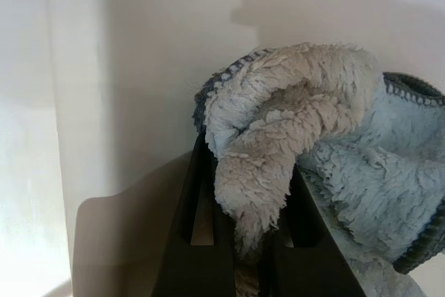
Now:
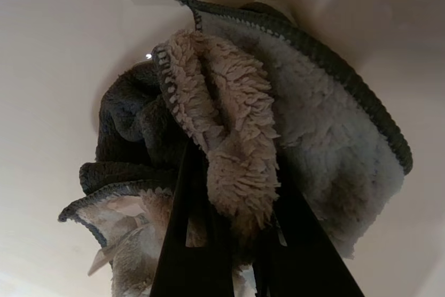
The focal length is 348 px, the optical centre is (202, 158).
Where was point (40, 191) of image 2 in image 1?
[68, 63]
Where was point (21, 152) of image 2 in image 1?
[48, 6]
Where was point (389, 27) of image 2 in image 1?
out of view
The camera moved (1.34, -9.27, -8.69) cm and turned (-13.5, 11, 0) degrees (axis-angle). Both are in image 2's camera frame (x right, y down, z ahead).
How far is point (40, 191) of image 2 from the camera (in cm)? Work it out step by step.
Match in image 1: (68, 63)
Lens distortion: small
Corrected for the turn = (68, 63) rotated by (13.5, -11, 0) degrees = (-37, -50)
Parallax in y = -50 − 191 = -241 px
Pixels from centre = -50 − 158 = -208 px
Depth = (focal length × move down − pixels from centre × move ahead) / parallax = (348 × (-9.27) − (-208) × (-8.69)) / (-241) = (-3225.96 − 1807.52) / (-241) = -5033.48 / (-241) = 20.9 cm
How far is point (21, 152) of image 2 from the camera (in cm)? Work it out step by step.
Match in image 1: (48, 6)
Lens distortion: small
Corrected for the turn = (48, 6) rotated by (13.5, -11, 0) degrees = (-76, -135)
Parallax in y = -135 − 152 = -287 px
Pixels from centre = -135 − 158 = -293 px
Depth = (focal length × move down − pixels from centre × move ahead) / parallax = (348 × (-9.27) − (-293) × (-8.69)) / (-287) = (-3225.96 − 2546.17) / (-287) = -5772.13 / (-287) = 20.1 cm
